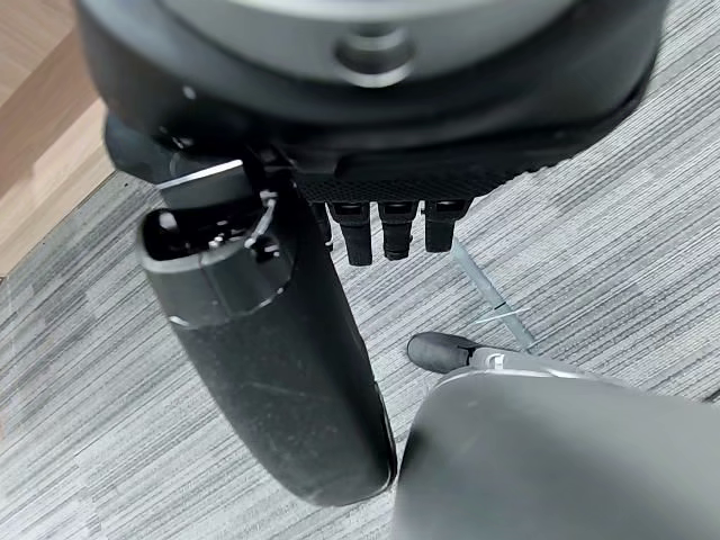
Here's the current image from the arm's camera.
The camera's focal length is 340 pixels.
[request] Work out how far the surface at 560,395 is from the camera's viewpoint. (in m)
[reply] 0.131 m.
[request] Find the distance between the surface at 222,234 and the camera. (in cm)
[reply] 6.4 cm.
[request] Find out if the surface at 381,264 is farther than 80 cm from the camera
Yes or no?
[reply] No.
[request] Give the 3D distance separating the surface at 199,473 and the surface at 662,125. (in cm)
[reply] 101.3 cm.
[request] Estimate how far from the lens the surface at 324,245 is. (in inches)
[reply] 3.0 in.
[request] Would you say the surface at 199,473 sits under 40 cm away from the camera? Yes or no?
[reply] No.
